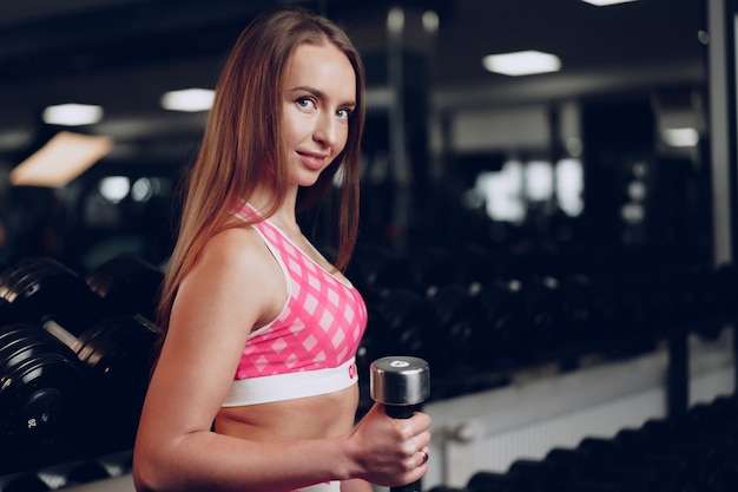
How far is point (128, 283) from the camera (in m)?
1.348
